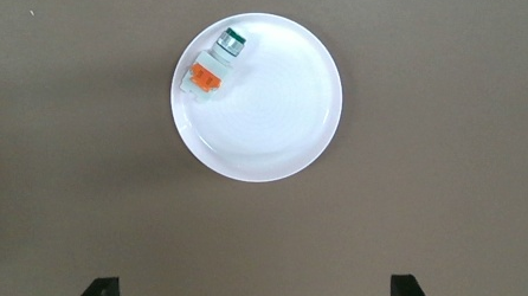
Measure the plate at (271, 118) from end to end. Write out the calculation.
Physical size ≈ 18.5 cm
Edges: (171, 97), (341, 97)
Apparent size = 341 - 171 = 170 px
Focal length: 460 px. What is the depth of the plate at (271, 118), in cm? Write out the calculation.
Depth = focal length * physical size / apparent size = 460 * 18.5 / 170 = 50.1 cm
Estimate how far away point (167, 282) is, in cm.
55.2
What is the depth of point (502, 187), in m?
0.539
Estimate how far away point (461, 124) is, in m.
0.523
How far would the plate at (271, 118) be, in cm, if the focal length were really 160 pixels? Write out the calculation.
Depth = focal length * physical size / apparent size = 160 * 18.5 / 170 = 17.4 cm
